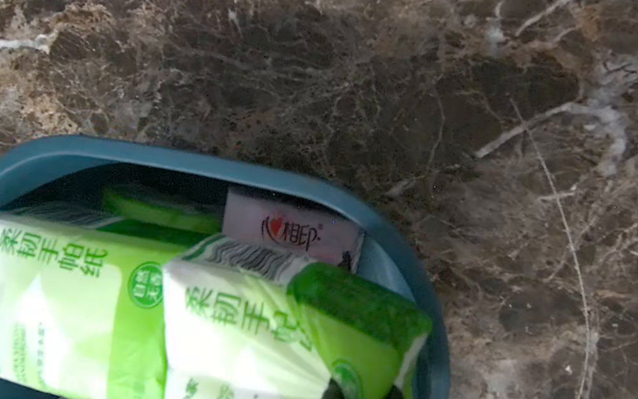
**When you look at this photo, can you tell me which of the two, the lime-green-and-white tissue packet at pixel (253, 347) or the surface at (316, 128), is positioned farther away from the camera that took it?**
The surface at (316, 128).

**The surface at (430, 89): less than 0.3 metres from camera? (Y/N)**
Y.

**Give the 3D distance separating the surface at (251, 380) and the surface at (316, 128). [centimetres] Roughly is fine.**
10 centimetres.

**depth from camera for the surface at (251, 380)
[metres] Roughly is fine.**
0.12 metres.

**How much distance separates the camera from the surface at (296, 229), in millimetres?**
152 millimetres.

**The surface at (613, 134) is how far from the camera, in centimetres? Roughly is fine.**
16 centimetres.

